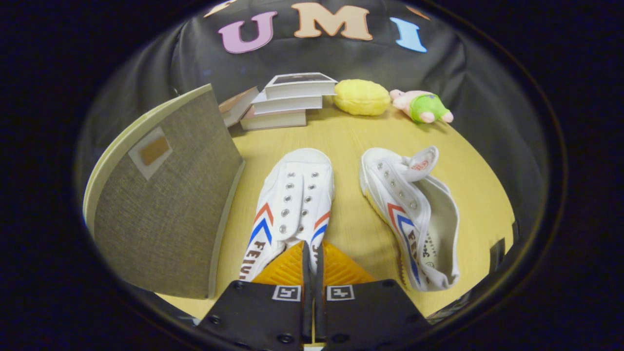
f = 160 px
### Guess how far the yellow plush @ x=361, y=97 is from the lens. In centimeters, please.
35.1 cm.

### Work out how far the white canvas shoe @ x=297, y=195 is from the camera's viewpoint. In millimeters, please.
157 mm.

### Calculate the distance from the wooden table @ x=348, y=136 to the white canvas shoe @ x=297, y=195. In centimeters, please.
23.2 cm.

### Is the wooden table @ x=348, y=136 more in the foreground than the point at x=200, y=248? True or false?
False.

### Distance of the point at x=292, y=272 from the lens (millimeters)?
91 mm.

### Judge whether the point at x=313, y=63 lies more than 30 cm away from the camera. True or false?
True.

